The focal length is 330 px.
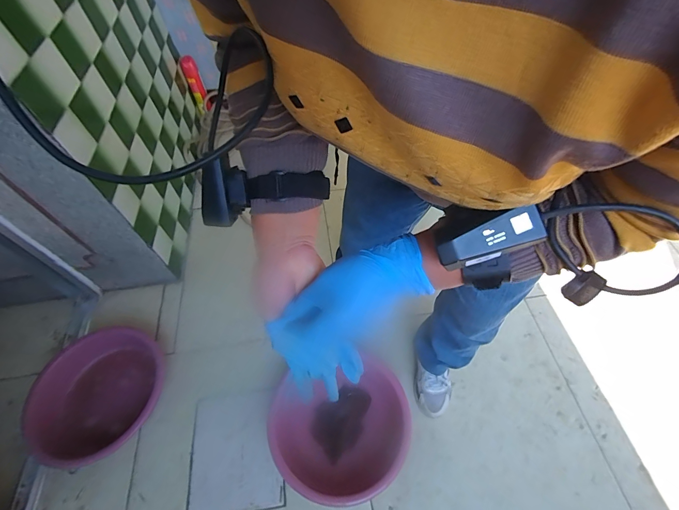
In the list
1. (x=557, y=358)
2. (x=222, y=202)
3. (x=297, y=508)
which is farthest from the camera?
(x=557, y=358)

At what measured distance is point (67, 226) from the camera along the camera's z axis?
0.901 metres

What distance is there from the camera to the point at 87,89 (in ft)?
2.719

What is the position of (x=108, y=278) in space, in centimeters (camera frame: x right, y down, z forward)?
(-80.8, 8.1, 114.1)

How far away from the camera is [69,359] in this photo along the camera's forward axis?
3.233ft

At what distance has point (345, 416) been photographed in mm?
916

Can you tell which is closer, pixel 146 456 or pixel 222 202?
pixel 222 202

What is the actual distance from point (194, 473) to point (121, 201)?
2.517ft

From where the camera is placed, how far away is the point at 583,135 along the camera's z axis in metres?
0.128

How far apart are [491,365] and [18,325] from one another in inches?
63.33

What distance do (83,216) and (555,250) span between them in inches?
42.73

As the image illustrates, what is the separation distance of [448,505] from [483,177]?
950 millimetres

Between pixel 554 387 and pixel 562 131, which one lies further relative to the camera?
pixel 554 387

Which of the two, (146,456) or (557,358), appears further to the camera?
(557,358)

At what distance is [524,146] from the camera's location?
0.143 meters

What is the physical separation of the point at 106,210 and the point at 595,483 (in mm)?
1484

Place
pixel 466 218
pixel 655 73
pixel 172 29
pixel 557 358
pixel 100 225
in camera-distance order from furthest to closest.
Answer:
pixel 172 29 > pixel 557 358 > pixel 100 225 > pixel 466 218 > pixel 655 73

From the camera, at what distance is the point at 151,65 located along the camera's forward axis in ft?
4.155

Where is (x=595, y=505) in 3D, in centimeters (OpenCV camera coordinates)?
(64.0, 62.4, 81.4)

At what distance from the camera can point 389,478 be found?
0.773 m

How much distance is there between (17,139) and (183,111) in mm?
981

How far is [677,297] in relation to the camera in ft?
3.871

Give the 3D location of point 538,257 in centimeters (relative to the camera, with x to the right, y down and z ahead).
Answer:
(15.0, 0.2, 24.6)
